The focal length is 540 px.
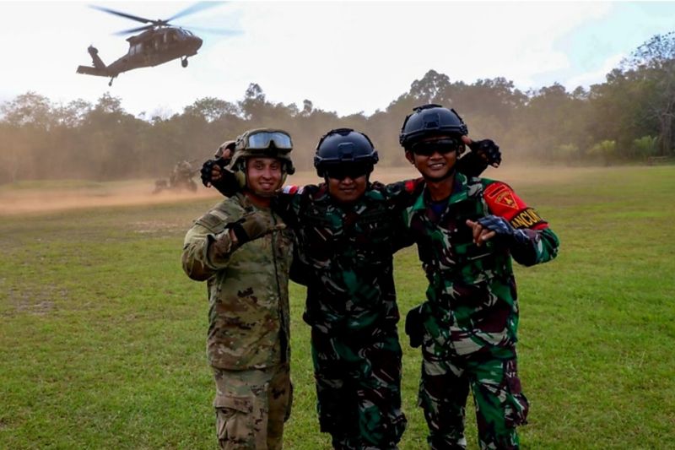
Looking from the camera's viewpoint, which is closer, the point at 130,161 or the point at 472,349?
the point at 472,349

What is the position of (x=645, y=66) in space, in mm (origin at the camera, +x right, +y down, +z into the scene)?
(39547, -20397, 69438)

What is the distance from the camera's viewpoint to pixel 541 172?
52250 mm

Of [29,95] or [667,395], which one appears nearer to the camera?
[667,395]

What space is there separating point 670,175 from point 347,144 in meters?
40.7

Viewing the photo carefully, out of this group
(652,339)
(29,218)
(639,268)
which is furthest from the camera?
(29,218)

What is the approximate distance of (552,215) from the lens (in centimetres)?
1994

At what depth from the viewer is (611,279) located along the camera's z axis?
10320 millimetres

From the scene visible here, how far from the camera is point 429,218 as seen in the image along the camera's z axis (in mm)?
3537

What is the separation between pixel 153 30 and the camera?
28266 mm

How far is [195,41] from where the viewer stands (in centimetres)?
2850

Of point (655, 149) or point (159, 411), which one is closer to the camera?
point (159, 411)

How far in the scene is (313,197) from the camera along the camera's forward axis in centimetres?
392

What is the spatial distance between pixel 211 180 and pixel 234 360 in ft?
4.00

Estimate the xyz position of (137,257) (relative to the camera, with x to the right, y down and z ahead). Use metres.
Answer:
(-5.25, 0.84, 14.16)

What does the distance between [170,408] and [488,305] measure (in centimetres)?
354

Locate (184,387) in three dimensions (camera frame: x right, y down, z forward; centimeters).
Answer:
(-167, 178, 590)

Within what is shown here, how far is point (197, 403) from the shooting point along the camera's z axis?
550 cm

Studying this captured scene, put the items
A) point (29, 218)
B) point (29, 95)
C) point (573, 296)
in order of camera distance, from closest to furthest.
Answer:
point (573, 296) < point (29, 218) < point (29, 95)

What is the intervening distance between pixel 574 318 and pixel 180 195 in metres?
33.2

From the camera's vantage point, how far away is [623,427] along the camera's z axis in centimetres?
486

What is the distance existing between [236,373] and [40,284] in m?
9.67

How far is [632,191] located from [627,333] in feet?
78.5
